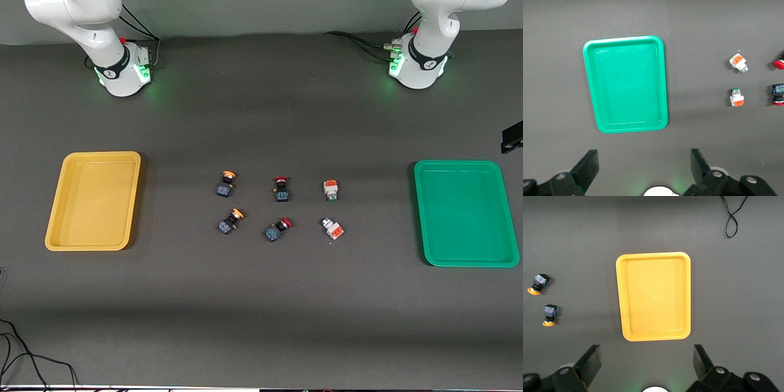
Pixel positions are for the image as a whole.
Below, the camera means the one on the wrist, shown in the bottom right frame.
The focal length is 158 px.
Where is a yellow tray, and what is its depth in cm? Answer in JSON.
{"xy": [653, 296], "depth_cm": 61.6}
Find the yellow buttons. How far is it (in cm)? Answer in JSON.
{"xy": [538, 283], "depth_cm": 57.7}
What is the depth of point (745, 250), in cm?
58.2
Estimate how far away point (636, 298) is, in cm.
61.8
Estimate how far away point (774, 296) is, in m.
0.620
